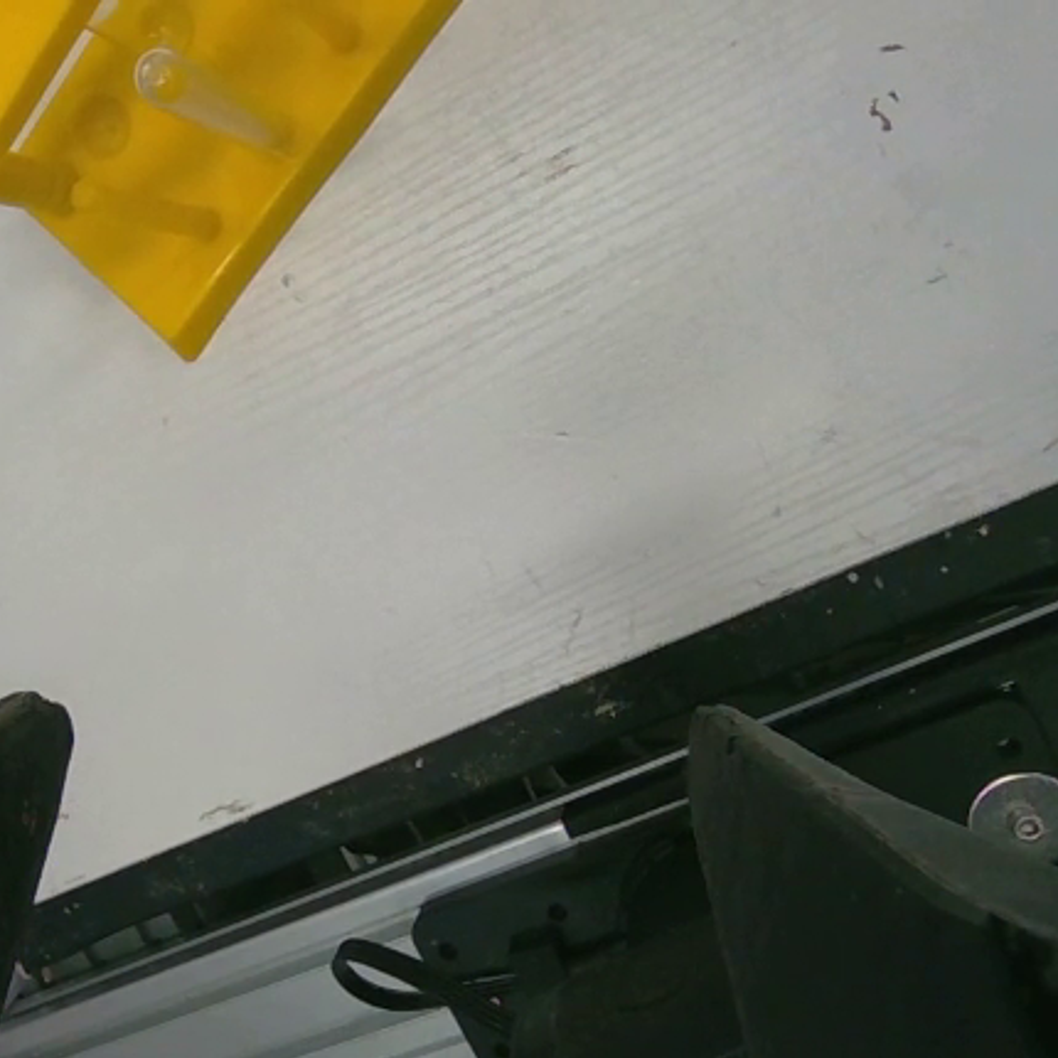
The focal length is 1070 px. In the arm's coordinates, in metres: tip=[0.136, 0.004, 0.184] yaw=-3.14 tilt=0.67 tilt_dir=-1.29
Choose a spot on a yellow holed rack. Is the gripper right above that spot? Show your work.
Yellow holed rack: at (220, 97)
Going straight down, the gripper lands at: (526, 517)
Gap right in the image: about -0.067 m
Gap up in the image: about 0.107 m
Image right, in the arm's axes = (cos(yaw), sin(yaw)) = (cos(-3.14), sin(-3.14)) = (-1.000, -0.002)
Image up, in the arm's axes = (-sin(yaw), cos(yaw)) = (0.002, -1.000)
Move = gap right * image right + gap up * image up = -0.067 * (-1.000, -0.002) + 0.107 * (0.002, -1.000) = (0.067, -0.107) m
Target = tip + move = (0.136, 0.004) + (0.067, -0.107) = (0.203, -0.103) m
Length of the move = sqrt(0.067^2 + (-0.107)^2) = 0.126 m
Lined up (within 0.02 m)? 0.126 >= 0.02, so no
